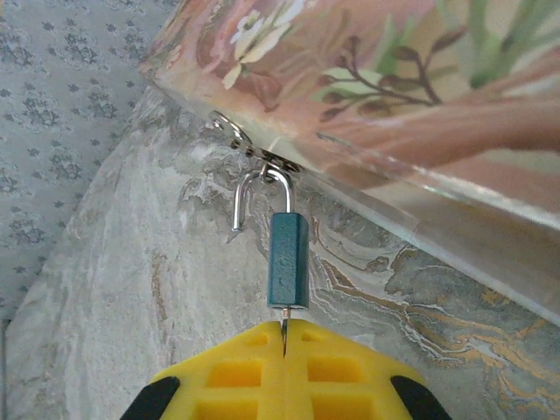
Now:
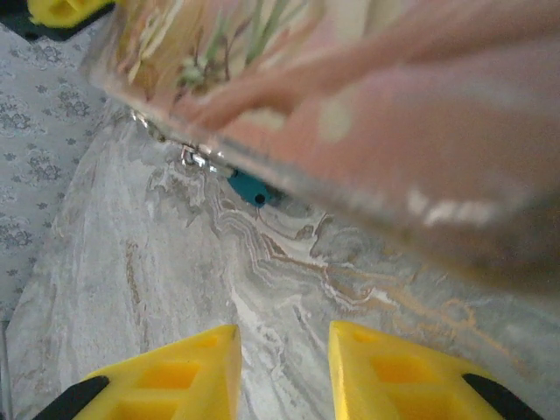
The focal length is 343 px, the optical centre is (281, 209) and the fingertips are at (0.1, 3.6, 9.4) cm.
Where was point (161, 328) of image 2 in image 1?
[192, 351]
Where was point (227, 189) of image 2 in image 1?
[278, 207]
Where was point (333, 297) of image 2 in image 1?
[417, 342]
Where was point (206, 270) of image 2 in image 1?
[250, 293]
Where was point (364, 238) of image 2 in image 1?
[456, 279]
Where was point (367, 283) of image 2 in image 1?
[463, 332]
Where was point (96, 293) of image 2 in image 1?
[114, 303]
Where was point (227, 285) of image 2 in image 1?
[276, 313]
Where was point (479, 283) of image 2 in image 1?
out of view
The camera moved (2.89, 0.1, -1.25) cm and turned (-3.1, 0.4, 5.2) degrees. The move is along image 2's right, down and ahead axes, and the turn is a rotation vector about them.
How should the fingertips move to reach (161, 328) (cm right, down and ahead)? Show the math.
Match in image 1: (192, 351)
Lens distortion: small
Without the rotation = (192, 351) rotated by (3.1, -0.4, -5.2) degrees = (204, 337)
Parallax in x = 204 - 161 = 43 px
Pixels from centre = 204 - 281 = -77 px
Depth = (focal length · move right - pixels from centre · move ahead) / parallax = (343 · 2.89 - (-77) · (-1.25)) / 43 = (991.27 - 96.25) / 43 = 895.02 / 43 = 20.8 cm
Right of the camera = (x - centre x) · depth / focal length = (161 - 281) · 20.8 / 343 = -7.3 cm
Down from the camera = (y - centre y) · depth / focal length = (328 - 209) · 20.8 / 343 = 7.2 cm
Offset = (right, down, depth) - fingertips = (-7.3, 7.2, 20.8) - (0.1, 3.6, 9.4) = (-7.4, 3.6, 11.4) cm
Between the fingers? no
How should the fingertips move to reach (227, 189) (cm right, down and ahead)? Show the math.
Match in image 1: (278, 207)
Lens distortion: small
Without the rotation = (278, 207) rotated by (3.1, -0.4, -5.2) degrees = (275, 189)
Parallax in x = 275 - 227 = 48 px
Pixels from centre = 275 - 281 = -6 px
Depth = (focal length · move right - pixels from centre · move ahead) / parallax = (343 · 2.89 - (-6) · (-1.25)) / 48 = (991.27 - 7.5) / 48 = 983.77 / 48 = 20.5 cm
Right of the camera = (x - centre x) · depth / focal length = (227 - 281) · 20.5 / 343 = -3.2 cm
Down from the camera = (y - centre y) · depth / focal length = (189 - 209) · 20.5 / 343 = -1.2 cm
Offset = (right, down, depth) - fingertips = (-3.2, -1.2, 20.5) - (0.1, 3.6, 9.4) = (-3.3, -4.8, 11.1) cm
Between the fingers? no
